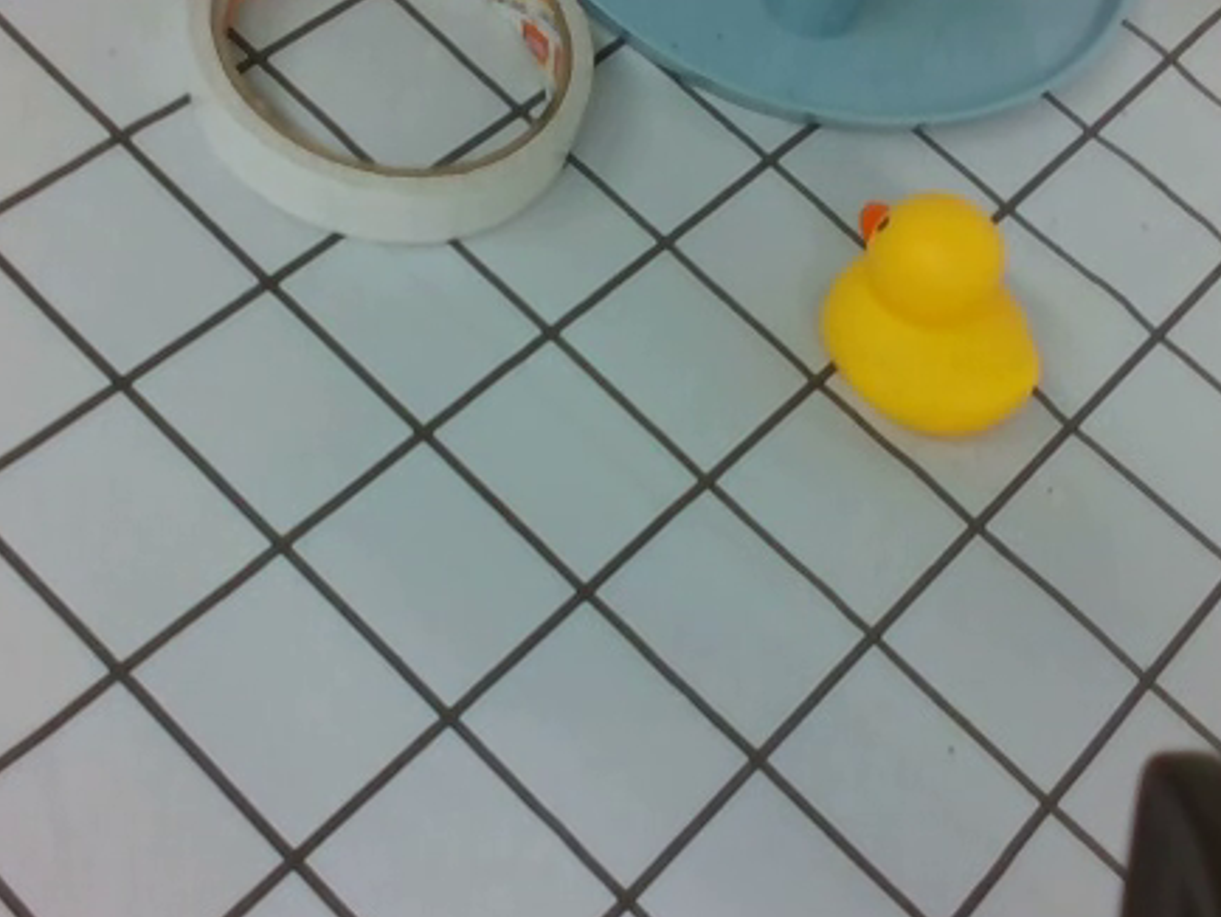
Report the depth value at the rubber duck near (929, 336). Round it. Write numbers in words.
Fourteen inches
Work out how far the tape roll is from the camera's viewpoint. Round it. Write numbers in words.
Fourteen inches
